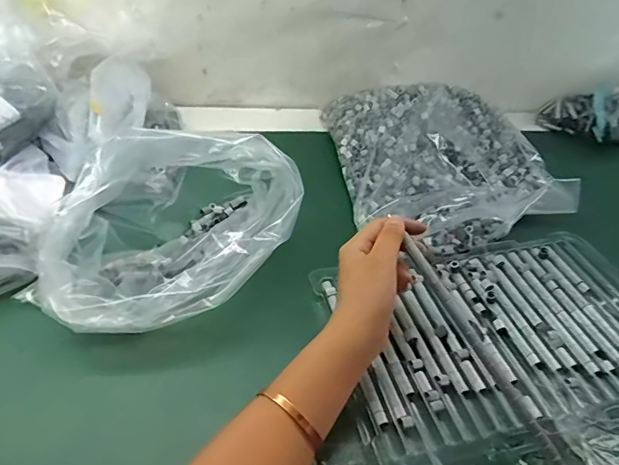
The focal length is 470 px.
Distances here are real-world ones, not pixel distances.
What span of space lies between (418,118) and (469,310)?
306 millimetres

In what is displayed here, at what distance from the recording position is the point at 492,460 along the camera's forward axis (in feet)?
1.111

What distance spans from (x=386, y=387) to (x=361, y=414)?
1.21 inches

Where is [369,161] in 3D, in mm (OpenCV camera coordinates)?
(73, -87, 577)

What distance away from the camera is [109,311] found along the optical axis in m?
0.373

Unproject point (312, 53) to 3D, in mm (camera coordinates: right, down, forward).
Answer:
(4, -255, 672)

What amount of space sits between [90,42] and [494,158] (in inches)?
19.83

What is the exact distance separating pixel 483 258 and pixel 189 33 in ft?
1.579

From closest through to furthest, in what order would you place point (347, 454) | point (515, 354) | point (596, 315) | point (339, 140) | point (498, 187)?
point (347, 454), point (515, 354), point (596, 315), point (498, 187), point (339, 140)

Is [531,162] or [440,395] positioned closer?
[440,395]

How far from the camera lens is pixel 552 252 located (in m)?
0.508

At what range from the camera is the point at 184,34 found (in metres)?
0.646

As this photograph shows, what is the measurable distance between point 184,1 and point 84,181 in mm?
355

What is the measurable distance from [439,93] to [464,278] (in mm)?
306

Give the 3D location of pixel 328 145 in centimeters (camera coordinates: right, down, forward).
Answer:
(2.6, -11.7, 63.8)

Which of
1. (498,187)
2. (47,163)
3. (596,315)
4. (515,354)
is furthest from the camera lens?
(498,187)

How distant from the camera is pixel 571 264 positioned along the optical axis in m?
0.500

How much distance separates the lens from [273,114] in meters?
0.714

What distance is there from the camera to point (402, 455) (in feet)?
1.099

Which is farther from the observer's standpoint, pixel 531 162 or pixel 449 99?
pixel 449 99

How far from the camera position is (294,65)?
2.260 feet

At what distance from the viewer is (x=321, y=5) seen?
24.39 inches

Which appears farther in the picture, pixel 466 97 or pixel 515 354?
pixel 466 97
